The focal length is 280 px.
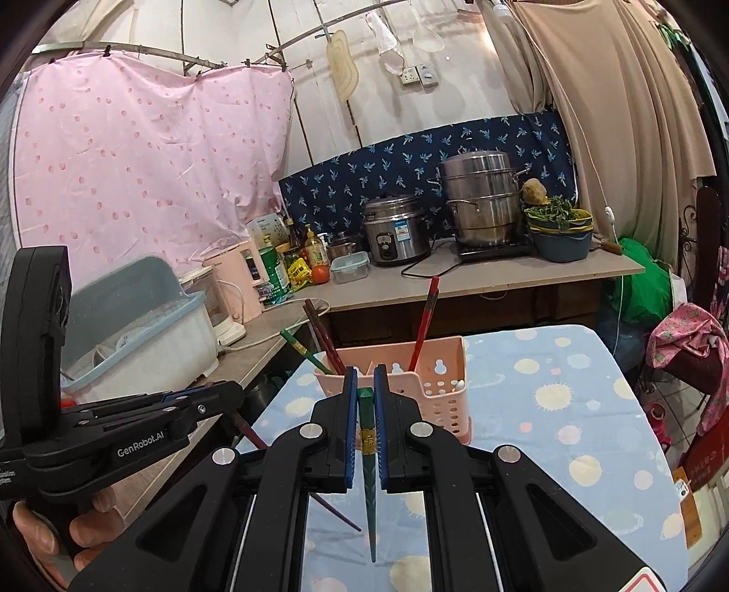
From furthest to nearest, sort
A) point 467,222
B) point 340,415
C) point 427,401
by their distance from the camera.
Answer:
point 467,222
point 427,401
point 340,415

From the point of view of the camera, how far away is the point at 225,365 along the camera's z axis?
61.2 centimetres

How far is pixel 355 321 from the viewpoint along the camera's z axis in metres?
1.01

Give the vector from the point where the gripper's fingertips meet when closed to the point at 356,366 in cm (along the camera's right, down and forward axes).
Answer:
(-1.5, 4.9, 26.4)

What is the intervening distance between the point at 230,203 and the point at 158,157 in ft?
1.41

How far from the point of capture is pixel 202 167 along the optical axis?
87.8 centimetres

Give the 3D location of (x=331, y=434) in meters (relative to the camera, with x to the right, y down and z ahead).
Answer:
(-0.010, 0.039, 0.079)

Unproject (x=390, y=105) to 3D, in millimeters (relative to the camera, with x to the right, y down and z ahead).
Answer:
(120, -992, 1141)

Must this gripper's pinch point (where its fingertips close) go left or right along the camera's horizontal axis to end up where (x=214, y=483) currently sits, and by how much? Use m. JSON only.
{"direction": "left", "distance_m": 0.037}

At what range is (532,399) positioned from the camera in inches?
14.35

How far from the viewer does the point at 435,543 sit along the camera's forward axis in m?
0.04

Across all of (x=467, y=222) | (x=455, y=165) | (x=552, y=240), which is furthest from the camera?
(x=467, y=222)

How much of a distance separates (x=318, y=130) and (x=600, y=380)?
1.56 m

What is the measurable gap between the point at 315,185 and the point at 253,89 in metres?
0.63

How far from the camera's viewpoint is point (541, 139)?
2.901 ft

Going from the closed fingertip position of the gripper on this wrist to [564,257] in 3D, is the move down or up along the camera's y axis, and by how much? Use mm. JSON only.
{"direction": "up", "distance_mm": 189}

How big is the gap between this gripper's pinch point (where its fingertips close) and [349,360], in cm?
26.8

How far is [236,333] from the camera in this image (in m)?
0.73

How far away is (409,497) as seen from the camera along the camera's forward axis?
0.944 feet

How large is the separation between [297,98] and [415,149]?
74.7cm

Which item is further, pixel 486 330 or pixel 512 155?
pixel 512 155

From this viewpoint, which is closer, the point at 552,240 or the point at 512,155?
the point at 552,240

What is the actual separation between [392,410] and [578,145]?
1306 mm

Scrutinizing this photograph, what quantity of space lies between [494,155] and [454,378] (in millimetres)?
769

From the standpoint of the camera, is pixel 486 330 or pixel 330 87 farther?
pixel 330 87

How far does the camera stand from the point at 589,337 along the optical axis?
43.9 centimetres

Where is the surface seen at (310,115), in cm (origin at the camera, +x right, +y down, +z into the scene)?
(-30.0, -102.3, 124.5)
